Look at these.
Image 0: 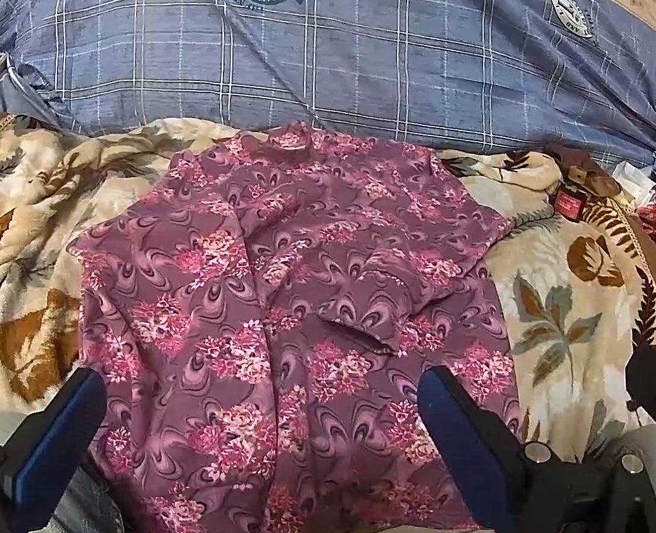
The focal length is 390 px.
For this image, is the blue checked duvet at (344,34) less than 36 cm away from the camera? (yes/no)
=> no
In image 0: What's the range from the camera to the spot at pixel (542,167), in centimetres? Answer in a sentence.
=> Judging by eye, the spot at pixel (542,167) is 58.8 cm from the camera.
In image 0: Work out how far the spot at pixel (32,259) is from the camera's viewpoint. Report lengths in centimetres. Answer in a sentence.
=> The distance between the lens and the spot at pixel (32,259) is 34.3 cm.
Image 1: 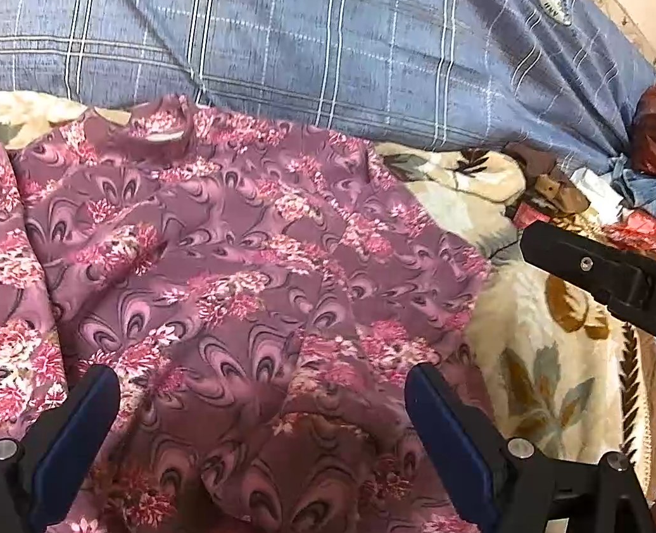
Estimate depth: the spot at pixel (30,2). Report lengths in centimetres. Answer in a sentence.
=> Measured from the camera, the spot at pixel (30,2) is 24.6 cm away.
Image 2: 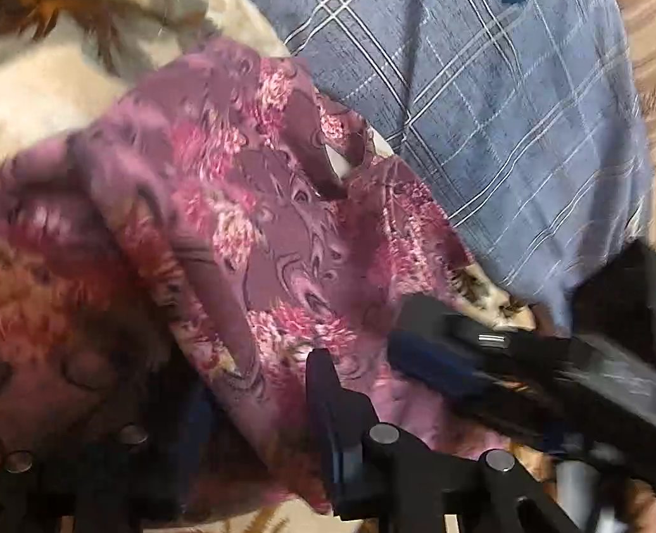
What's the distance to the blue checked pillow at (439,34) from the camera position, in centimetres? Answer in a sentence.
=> The depth of the blue checked pillow at (439,34) is 31.5 cm.
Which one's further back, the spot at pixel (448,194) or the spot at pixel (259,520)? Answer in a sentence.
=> As for the spot at pixel (448,194) and the spot at pixel (259,520), the farther away is the spot at pixel (448,194).
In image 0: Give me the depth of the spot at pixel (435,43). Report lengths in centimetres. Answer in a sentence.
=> The estimated depth of the spot at pixel (435,43) from the camera is 55.1 cm.
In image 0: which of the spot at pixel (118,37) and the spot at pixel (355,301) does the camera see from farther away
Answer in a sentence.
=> Between the spot at pixel (118,37) and the spot at pixel (355,301), the more distant from the lens is the spot at pixel (118,37).
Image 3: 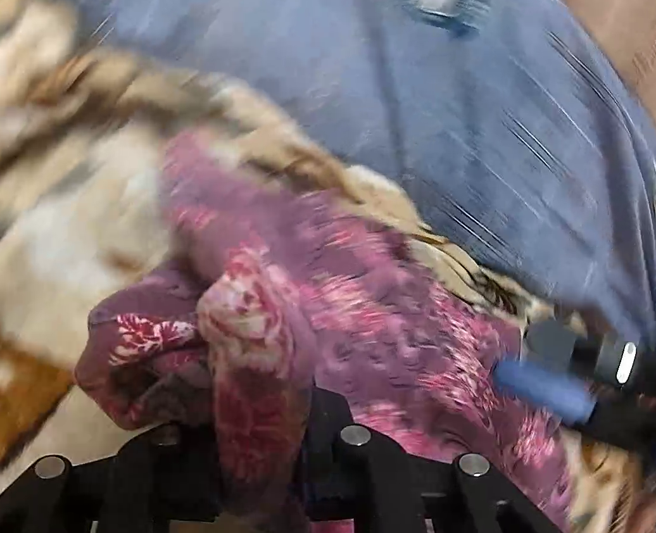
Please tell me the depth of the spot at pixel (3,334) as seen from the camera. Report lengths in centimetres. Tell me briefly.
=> The depth of the spot at pixel (3,334) is 13.6 cm.
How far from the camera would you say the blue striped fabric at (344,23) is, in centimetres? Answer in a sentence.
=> In camera coordinates, the blue striped fabric at (344,23) has a depth of 39.4 cm.
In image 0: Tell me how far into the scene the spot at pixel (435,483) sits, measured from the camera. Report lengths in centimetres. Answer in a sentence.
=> The range from the camera to the spot at pixel (435,483) is 27.3 cm.
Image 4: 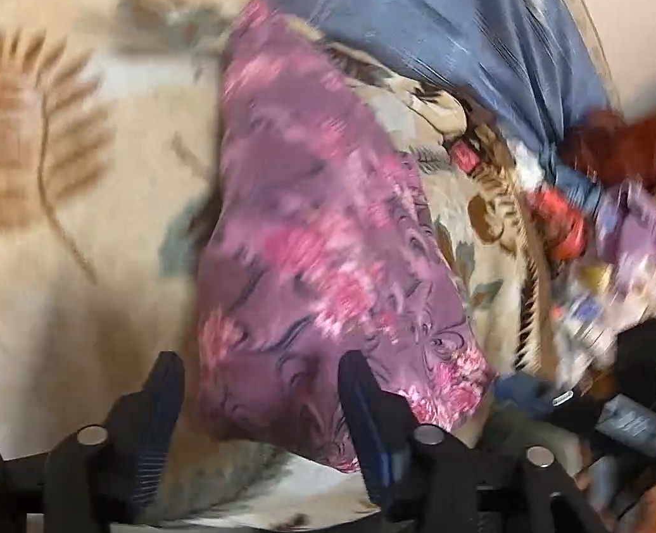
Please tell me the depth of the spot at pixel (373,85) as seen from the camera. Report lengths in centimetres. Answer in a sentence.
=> In camera coordinates, the spot at pixel (373,85) has a depth of 48.4 cm.
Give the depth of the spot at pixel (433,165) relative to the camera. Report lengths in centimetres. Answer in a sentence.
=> The camera sees the spot at pixel (433,165) at a depth of 46.5 cm.
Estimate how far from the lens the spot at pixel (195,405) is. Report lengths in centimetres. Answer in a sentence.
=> Along the camera's viewing axis, the spot at pixel (195,405) is 17.0 cm out.
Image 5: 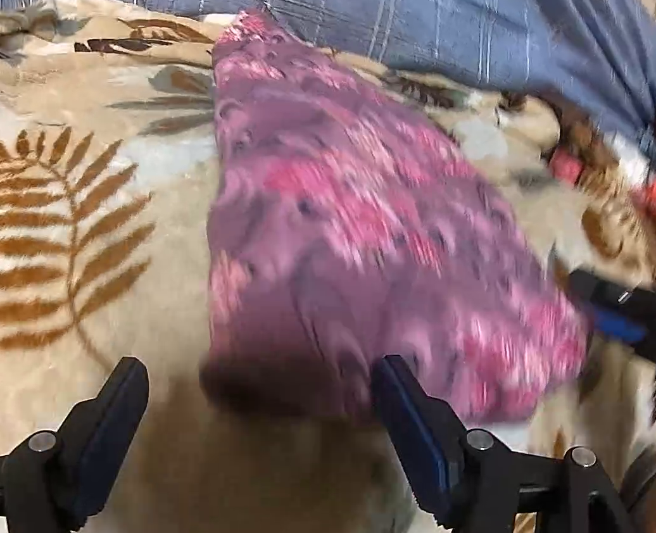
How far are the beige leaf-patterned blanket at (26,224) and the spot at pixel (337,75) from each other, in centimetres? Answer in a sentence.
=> The real-world distance between the beige leaf-patterned blanket at (26,224) and the spot at pixel (337,75) is approximately 23.1 cm.
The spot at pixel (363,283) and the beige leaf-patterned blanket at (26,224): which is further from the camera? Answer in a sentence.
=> In terms of distance to the camera, between the spot at pixel (363,283) and the beige leaf-patterned blanket at (26,224) the larger belongs to the beige leaf-patterned blanket at (26,224).
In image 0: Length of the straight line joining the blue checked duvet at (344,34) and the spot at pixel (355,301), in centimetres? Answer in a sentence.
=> Measured in 3D, the distance from the blue checked duvet at (344,34) to the spot at pixel (355,301) is 44.7 cm.
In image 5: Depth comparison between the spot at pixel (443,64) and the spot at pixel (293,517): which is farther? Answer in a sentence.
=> Of the spot at pixel (443,64) and the spot at pixel (293,517), the one sitting further away is the spot at pixel (443,64).
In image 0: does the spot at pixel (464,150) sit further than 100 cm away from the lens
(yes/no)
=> no
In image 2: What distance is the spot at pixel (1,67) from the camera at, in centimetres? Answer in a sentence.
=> The distance between the camera and the spot at pixel (1,67) comes out to 8.7 cm.
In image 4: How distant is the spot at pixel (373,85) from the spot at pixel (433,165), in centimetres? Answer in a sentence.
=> Measured point to point, the spot at pixel (433,165) and the spot at pixel (373,85) are 13.6 cm apart.
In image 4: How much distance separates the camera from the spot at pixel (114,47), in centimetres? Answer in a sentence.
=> The range from the camera to the spot at pixel (114,47) is 21.2 cm.
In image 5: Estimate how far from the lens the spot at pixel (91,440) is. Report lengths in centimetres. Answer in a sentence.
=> The distance between the lens and the spot at pixel (91,440) is 6.6 cm.
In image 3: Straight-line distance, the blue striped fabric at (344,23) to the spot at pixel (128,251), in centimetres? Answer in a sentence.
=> The distance from the blue striped fabric at (344,23) to the spot at pixel (128,251) is 36.1 cm.
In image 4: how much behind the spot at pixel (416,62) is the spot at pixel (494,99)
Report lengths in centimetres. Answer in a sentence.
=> The depth of the spot at pixel (494,99) exceeds that of the spot at pixel (416,62) by 11.1 cm.
